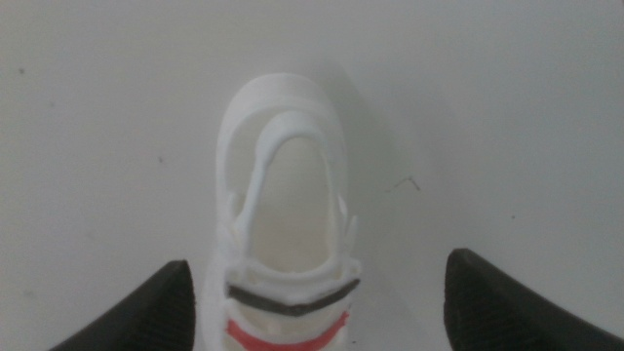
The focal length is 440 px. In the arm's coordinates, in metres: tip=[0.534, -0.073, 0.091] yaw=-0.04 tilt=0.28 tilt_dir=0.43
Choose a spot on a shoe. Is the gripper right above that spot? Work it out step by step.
Shoe: pixel (288, 234)
Going straight down, the gripper lands at: (295, 238)
Gap right in the picture ≈ -0.002 m
Gap up in the picture ≈ 0.000 m
Picture right, in the arm's axes = (cos(yaw), sin(yaw)) = (cos(-0.04), sin(-0.04)) = (0.999, -0.040)
Picture up, in the arm's axes = (-sin(yaw), cos(yaw)) = (0.040, 0.999)
Move = gap right * picture right + gap up * picture up = -0.002 * (0.999, -0.040) + 0.000 * (0.040, 0.999) = (-0.002, 0.000) m
Goal = tip + move = (0.534, -0.073) + (-0.002, 0.000) = (0.532, -0.073) m
Distance to move = sqrt((-0.002)^2 + 0.000^2) = 0.002 m
Lined up (within 0.02 m)? 0.002 < 0.02, so yes
